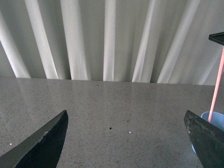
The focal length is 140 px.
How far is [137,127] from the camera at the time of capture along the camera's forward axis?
432mm

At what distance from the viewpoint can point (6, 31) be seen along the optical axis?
547 millimetres

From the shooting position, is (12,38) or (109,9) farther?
(12,38)

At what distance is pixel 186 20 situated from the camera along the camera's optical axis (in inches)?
19.13

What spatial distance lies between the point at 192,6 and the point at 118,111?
1.408ft

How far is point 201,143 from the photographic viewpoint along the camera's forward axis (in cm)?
8.3

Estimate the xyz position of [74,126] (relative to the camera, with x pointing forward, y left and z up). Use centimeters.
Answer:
(42.6, 11.5, -12.4)

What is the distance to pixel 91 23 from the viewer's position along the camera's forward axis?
0.547 m

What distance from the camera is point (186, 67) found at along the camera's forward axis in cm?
64.5

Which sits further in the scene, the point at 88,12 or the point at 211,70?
the point at 211,70

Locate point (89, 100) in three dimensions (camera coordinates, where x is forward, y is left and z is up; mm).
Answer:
(540, 86, -56)

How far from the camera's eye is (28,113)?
0.468 m

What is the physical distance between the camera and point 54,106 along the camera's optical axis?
502 mm

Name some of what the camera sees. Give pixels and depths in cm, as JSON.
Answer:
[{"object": "blue cup", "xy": [217, 120], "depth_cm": 34.6}, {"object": "chopstick", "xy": [217, 87], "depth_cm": 28.6}]

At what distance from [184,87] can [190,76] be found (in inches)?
3.31

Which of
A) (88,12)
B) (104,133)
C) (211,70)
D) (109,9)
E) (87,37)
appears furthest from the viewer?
(211,70)

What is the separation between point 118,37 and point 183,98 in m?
0.359

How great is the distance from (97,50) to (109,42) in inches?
3.34
